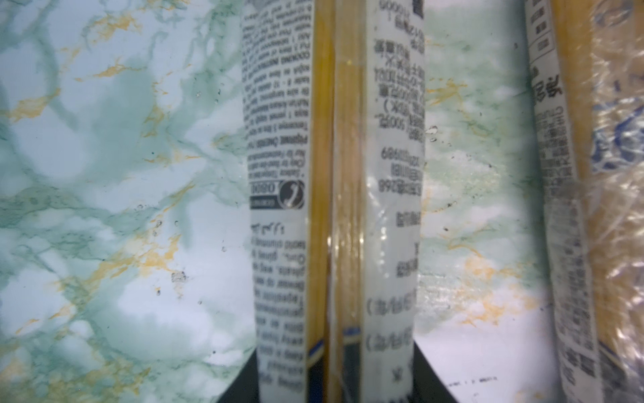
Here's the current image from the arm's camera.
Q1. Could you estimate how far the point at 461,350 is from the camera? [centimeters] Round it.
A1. 12

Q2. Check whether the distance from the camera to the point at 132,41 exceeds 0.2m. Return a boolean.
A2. false

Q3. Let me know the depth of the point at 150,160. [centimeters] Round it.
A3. 13

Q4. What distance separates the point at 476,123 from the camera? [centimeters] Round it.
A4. 11

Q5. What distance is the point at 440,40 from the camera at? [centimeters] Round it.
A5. 11

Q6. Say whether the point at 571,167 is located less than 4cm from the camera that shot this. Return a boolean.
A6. false

